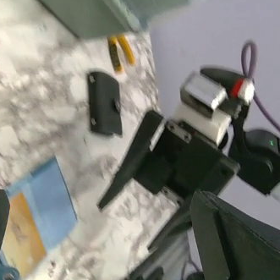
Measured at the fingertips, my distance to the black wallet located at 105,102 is 42.5 cm.
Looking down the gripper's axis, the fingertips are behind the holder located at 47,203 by 14.9 cm.
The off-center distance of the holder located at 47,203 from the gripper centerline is 7.9 cm left.
